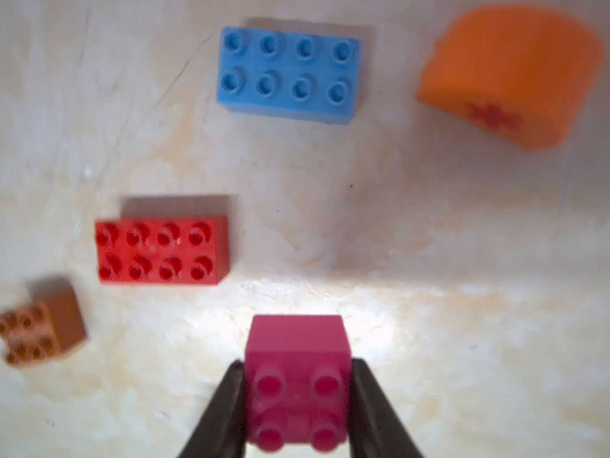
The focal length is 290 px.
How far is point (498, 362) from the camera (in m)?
0.163
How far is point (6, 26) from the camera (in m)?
0.166
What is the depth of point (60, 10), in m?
0.163
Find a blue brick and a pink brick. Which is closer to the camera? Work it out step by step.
Blue brick: at (287, 74), depth ≈ 13.9 cm
Pink brick: at (298, 354), depth ≈ 8.6 cm
Comparison: 8.6 < 13.9
Closer: pink brick
